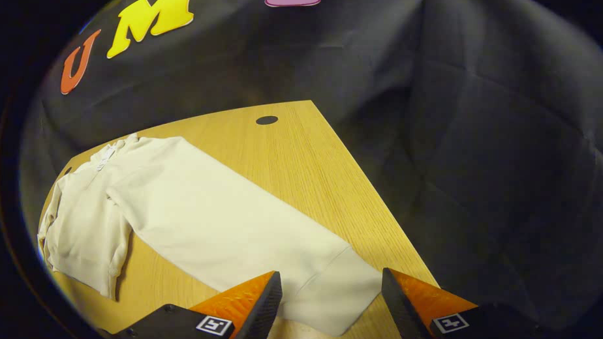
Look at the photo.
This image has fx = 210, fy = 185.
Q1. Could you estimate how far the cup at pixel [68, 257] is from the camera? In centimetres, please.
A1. not visible

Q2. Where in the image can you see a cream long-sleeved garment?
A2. [207, 221]

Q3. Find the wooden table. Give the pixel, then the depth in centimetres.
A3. [305, 162], 31.7cm

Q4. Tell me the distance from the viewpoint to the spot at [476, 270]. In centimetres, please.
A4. 38.3

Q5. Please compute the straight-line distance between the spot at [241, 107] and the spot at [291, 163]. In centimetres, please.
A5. 40.3

